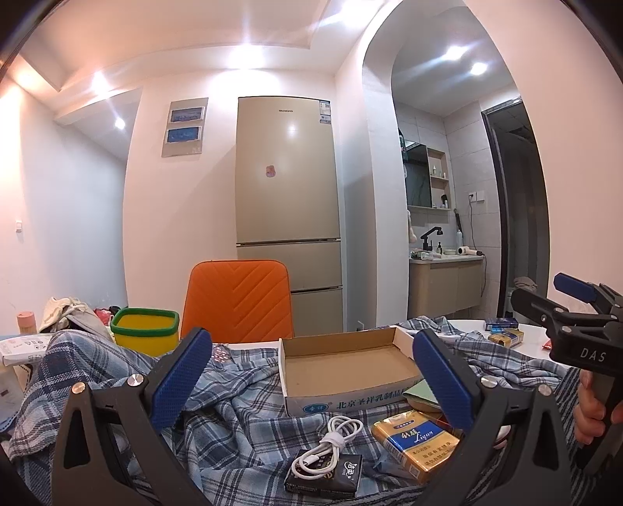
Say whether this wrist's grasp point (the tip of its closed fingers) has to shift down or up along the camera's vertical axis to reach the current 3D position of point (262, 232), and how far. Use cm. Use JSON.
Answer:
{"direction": "up", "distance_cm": 16.6}

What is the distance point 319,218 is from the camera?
1.18 m

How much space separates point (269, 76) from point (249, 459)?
2.20 meters

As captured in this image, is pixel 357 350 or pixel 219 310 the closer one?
pixel 357 350

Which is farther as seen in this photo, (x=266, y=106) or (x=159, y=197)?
(x=159, y=197)

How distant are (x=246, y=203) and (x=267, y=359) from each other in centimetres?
83.6

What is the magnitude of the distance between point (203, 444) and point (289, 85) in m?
2.15

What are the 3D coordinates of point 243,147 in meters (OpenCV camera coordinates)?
(-0.330, -0.557, 1.060)

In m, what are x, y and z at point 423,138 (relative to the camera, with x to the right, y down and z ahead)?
(1.088, -1.174, 1.912)

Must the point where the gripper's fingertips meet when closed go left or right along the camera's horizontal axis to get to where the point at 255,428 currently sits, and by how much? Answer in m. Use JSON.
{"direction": "left", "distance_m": 0.062}

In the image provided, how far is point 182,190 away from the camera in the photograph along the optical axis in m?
1.45

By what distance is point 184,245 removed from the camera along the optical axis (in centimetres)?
148.1

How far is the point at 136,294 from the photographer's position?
140.3 cm

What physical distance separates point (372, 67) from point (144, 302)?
2337mm

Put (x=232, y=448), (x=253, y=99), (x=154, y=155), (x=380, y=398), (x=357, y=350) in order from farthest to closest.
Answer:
(x=154, y=155), (x=253, y=99), (x=357, y=350), (x=380, y=398), (x=232, y=448)

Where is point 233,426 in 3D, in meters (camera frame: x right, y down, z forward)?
(-0.086, 0.186, 0.211)

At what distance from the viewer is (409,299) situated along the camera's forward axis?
155.3cm

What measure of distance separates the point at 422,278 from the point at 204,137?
182.0 centimetres

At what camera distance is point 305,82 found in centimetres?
160.7

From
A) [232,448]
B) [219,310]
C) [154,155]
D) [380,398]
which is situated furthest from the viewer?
[154,155]

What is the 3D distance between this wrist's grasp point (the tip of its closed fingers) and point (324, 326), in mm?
1129

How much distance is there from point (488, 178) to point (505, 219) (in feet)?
1.30

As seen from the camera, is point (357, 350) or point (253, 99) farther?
point (253, 99)

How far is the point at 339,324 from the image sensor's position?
4.057ft

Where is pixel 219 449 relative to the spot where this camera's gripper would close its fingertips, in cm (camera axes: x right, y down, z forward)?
(-9.8, 17.2, 5.5)

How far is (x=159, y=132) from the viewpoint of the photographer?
1.36 m

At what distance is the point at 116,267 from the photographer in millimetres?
2496
